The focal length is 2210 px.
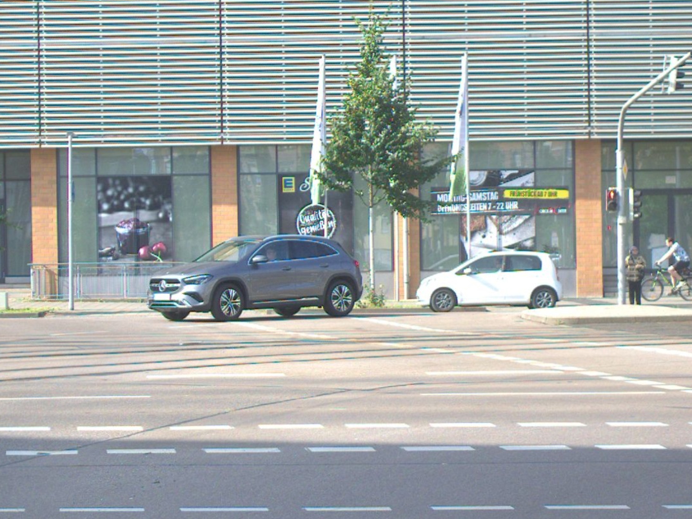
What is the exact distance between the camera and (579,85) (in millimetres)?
64601

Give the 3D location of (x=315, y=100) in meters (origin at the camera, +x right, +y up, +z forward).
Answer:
(-0.90, 4.64, 64.71)

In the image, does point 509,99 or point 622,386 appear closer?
point 622,386

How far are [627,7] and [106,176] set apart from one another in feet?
52.7

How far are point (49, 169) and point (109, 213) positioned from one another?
326 cm

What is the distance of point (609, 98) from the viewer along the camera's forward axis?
2541 inches

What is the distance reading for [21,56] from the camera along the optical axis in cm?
6524

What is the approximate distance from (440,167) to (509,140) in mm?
8684

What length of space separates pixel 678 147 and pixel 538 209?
517 centimetres

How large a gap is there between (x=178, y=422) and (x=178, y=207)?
48218 mm

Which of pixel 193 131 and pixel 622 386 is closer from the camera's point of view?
pixel 622 386

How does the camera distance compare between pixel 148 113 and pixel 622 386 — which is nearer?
pixel 622 386

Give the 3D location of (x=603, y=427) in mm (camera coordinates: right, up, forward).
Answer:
(1982, -1283, 16993)

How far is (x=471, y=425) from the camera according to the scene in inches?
678

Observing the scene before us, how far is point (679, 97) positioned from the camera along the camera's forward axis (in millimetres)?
64494

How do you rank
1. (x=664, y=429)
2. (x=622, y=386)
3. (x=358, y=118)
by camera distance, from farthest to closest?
(x=358, y=118) > (x=622, y=386) > (x=664, y=429)

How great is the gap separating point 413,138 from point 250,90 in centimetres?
997

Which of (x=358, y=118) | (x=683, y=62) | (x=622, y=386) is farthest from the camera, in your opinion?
(x=683, y=62)

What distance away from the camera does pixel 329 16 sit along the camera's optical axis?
64.7m

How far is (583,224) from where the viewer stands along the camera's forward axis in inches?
2568

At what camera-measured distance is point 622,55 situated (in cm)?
6451

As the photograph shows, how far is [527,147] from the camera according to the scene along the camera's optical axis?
65268 millimetres

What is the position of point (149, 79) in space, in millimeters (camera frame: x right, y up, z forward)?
(-5791, 5266, 65002)
